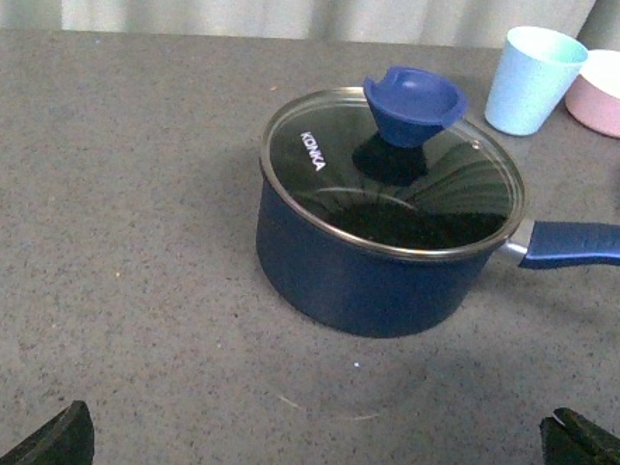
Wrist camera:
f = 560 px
Q: What advance is still needed to bring the fingertips level with the pot handle seen at x=560, y=243 (cm)? No need to be exact. Return JSON.
A: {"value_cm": 23}
Q: Quick one: lateral offset from the jaws to the pot handle seen at x=560, y=243 (cm)? No need to be exact. Return JSON. Count right as positive.
A: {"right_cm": 17}
